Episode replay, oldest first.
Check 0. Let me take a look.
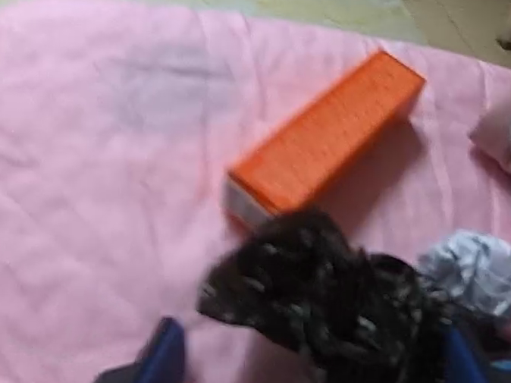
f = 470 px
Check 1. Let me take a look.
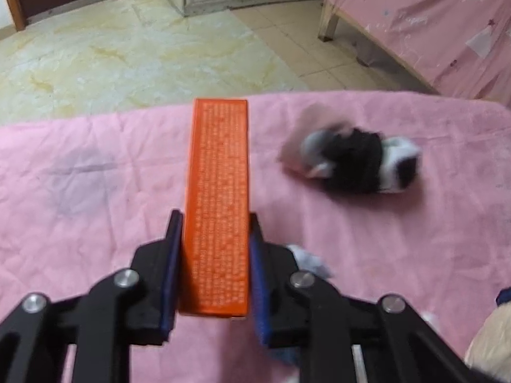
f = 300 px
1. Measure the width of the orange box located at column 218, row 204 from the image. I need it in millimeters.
It measures about 24 mm.
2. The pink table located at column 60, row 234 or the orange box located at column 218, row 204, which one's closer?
Pretty sure it's the orange box.
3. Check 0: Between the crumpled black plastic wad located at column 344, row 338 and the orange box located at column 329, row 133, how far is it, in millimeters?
About 74 mm, straight-line.
